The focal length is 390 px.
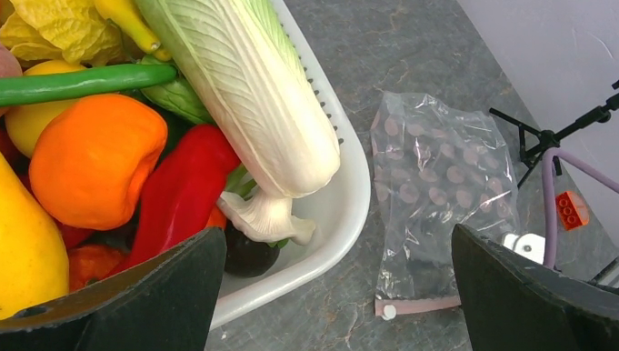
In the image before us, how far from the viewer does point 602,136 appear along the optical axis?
2.347 ft

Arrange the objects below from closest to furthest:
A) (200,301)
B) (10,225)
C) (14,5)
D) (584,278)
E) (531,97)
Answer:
(200,301)
(10,225)
(14,5)
(584,278)
(531,97)

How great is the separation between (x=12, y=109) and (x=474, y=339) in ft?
0.984

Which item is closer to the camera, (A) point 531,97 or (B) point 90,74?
(B) point 90,74

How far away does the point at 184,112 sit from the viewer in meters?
0.304

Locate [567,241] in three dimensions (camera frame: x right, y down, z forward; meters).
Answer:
(0.444, 0.113, 0.635)

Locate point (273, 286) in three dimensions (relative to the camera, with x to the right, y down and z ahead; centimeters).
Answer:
(-2.2, 6.7, 23.7)

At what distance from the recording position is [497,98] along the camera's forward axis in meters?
0.752

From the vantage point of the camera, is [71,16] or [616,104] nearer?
[71,16]

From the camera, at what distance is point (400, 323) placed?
42.3cm

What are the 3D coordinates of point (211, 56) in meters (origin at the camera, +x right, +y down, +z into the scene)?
(-0.059, -0.072, 0.244)

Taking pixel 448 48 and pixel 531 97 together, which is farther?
pixel 531 97

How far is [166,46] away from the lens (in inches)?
10.35

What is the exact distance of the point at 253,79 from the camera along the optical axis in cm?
24.3

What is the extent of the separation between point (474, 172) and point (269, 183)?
0.410m

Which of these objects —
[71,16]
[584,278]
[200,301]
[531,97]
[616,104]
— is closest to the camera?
[200,301]

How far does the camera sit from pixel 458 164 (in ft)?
1.887

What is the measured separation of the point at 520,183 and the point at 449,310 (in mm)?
304

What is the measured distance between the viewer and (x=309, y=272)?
9.80 inches

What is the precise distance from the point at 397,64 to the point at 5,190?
0.568 metres

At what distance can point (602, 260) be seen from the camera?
0.655 m

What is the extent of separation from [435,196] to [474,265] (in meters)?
0.435

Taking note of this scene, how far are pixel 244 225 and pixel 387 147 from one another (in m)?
0.316
